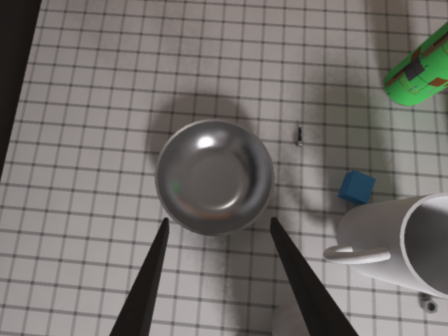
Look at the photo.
> Is the gripper going to be short of the bowl at (214,177) even after moving 20 cm in the direction it points?
no
> I need the offset from my fingertips to the bolt at (299,138) along my own left/right, up/down and forward/back axes. Use centimeters.
right 10.3, up 2.1, forward 15.7
> left or right to line up w/ the nut at (432,308)?
right
> Move the jaws to point at the can at (436,60): how far each way in centimeters?
right 21.5, up 10.6
> What vertical offset, in the gripper frame, lies between the nut at (432,308) and the gripper's approach axis in centimeters?
down 13.8
> up or down, end-effector frame, gripper line to the mug at (427,244), how far
Use centimeters.
down 6.8
